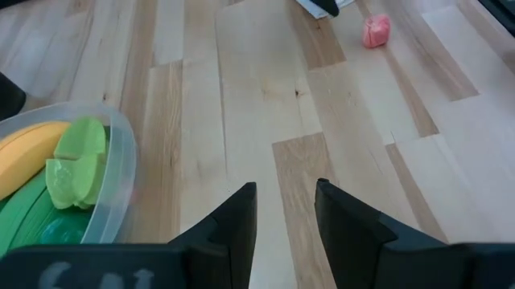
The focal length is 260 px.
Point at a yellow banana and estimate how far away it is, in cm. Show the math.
Location: (27, 147)
Endpoints: (11, 135), (40, 168)
Size in the image = √((40 − 11)² + (168 − 135)²) = 44 px
Actual size ≈ 3.3 cm
Depth = focal length × actual size ÷ size in the image = 260 × 3.3 ÷ 44 = 19.5 cm
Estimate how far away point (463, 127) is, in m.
0.202
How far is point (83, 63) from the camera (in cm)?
36.0
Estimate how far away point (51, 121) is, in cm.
22.8
